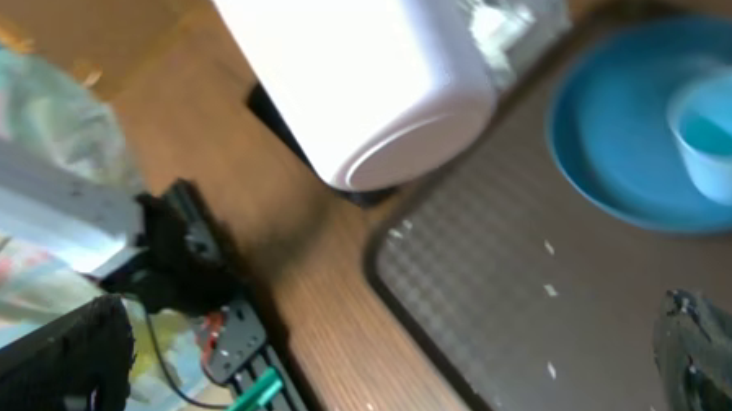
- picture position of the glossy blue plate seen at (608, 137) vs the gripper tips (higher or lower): Higher
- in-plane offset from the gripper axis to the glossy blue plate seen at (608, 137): Right: 20.6cm and down: 12.3cm
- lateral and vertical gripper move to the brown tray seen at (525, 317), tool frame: Right: 11.8cm and down: 24.1cm
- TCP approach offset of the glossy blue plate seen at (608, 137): 37.3cm
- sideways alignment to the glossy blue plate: Right: 20.6cm
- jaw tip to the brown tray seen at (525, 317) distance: 38.1cm
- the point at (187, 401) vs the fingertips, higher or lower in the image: Lower
